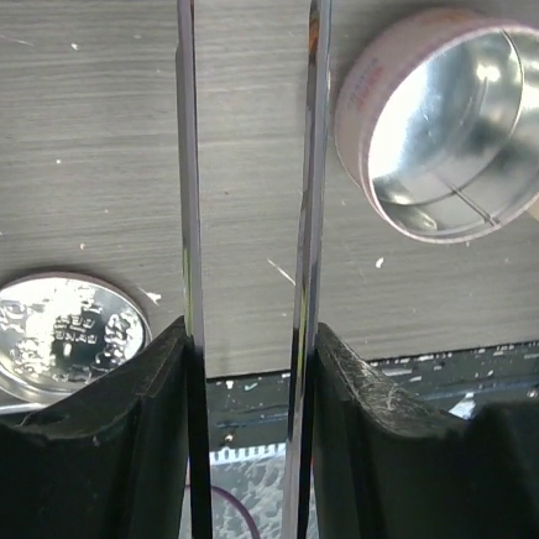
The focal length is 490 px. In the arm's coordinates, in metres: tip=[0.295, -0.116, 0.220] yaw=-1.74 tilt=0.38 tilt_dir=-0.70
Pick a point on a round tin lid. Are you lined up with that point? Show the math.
Round tin lid: pixel (53, 331)
Spot straight below the gripper: (190, 132)
Error right in the image ≈ -0.119 m
Error up in the image ≈ -0.157 m
Image right, in the arm's axes = (cos(yaw), sin(yaw)) = (cos(-1.74), sin(-1.74)) = (-0.168, -0.986)
Image up, in the arm's axes = (-sin(yaw), cos(yaw)) = (0.986, -0.168)
Move = error right × image right + error up × image up = -0.119 × (-0.168, -0.986) + (-0.157) × (0.986, -0.168) = (-0.135, 0.144) m
Goal = tip + move = (0.295, -0.116) + (-0.135, 0.144) = (0.160, 0.028) m
Distance to move = √((-0.135)² + 0.144²) = 0.197 m
Lined up (within 0.02 m)? 0.197 ≥ 0.02, so no
